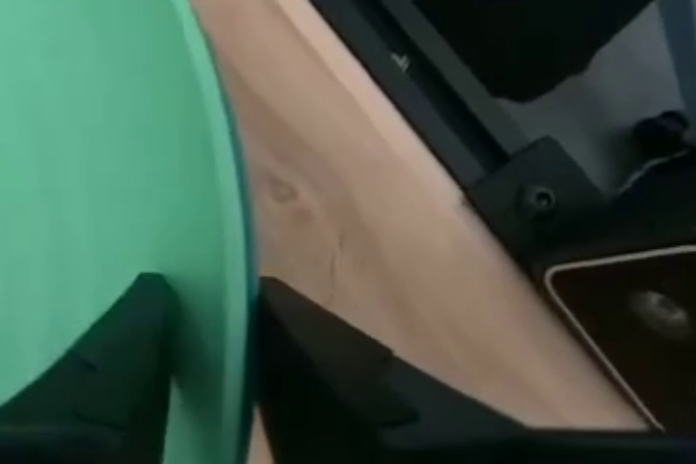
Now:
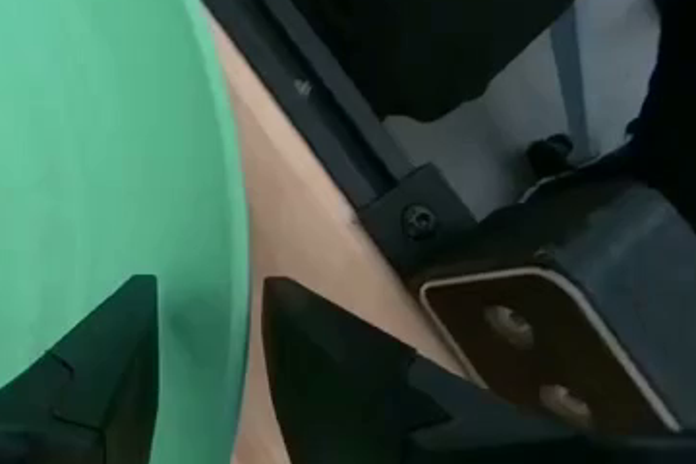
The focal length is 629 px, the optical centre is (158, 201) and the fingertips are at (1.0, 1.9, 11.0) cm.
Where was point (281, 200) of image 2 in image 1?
[377, 181]
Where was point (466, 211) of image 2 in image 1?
[594, 189]
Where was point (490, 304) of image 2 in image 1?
[634, 289]
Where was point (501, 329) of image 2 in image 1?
[648, 317]
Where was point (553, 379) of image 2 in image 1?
out of view
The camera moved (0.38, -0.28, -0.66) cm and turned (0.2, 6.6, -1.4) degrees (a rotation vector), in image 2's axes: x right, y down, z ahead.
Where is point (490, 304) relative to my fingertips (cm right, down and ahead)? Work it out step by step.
In image 1: (634, 289)
Lens distortion: small, but the point shifts too little to triangulate reliably
Depth by eye ≈ 12.5 cm
Right of the camera = (x − centre x) × depth / focal length = (490 − 158) × 12.5 / 629 = 6.6 cm
Down from the camera = (y − centre y) × depth / focal length = (304 − 201) × 12.5 / 629 = 2.0 cm
From the fingertips = (right, down, depth) − fingertips = (6.6, 2.0, 12.5) − (1.0, 1.9, 11.0) = (5.6, 0.1, 1.5) cm
Would the fingertips close on that exact spot? no
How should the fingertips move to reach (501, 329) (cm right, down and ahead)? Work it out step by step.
In image 1: (648, 317)
Lens distortion: small
With the camera's turn undone = (648, 317) rotated by (-0.2, -6.6, 1.4) degrees = (538, 321)
Shift in x = 538 − 501 = 37 px
Pixels from centre = 538 − 158 = 380 px
Depth = (focal length × move right − pixels from centre × move ahead) / shift = (629 × 0.38 − 380 × (-0.66)) / 37 = (239.02 − (-250.8)) / 37 = 489.82 / 37 = 13.2 cm
Right of the camera = (x − centre x) × depth / focal length = (501 − 158) × 13.2 / 629 = 7.2 cm
Down from the camera = (y − centre y) × depth / focal length = (329 − 201) × 13.2 / 629 = 2.7 cm
From the fingertips = (right, down, depth) − fingertips = (7.2, 2.7, 13.2) − (1.0, 1.9, 11.0) = (6.2, 0.8, 2.2) cm
Would the fingertips close on that exact spot? no
